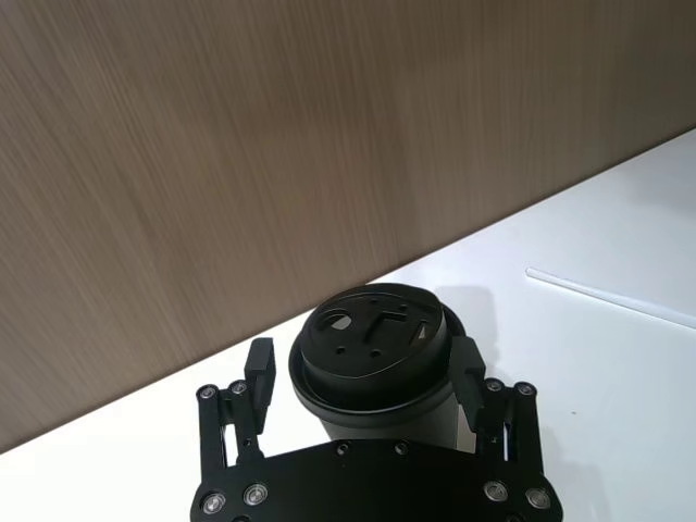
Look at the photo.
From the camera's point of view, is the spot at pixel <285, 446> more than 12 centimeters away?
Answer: Yes.
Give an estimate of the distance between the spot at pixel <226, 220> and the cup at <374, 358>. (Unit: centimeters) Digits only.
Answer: 21.5
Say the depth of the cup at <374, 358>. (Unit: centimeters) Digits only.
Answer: 18.8
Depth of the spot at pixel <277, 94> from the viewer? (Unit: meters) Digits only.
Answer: 0.335
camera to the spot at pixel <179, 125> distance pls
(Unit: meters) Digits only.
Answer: 0.312
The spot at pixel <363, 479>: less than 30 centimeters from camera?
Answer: Yes.
